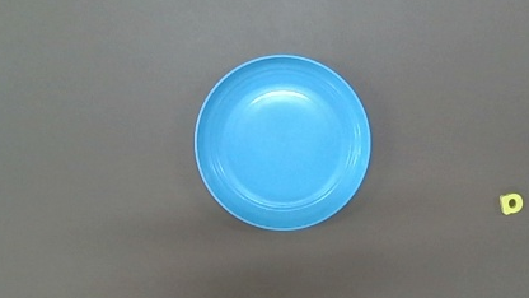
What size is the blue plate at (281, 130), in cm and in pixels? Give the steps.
True size ≈ 19.6 cm
Edges: (195, 142), (370, 142)
Size in pixels = 370 − 195 = 175 px
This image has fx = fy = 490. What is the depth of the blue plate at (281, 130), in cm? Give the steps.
Depth = focal length × true size / size in pixels = 490 × 19.6 / 175 = 54.9 cm
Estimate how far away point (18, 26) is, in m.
0.544
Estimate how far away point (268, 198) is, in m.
0.578
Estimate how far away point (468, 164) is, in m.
0.588
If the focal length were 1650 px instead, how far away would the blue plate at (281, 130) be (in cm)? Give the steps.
Depth = focal length × true size / size in pixels = 1650 × 19.6 / 175 = 184.8 cm
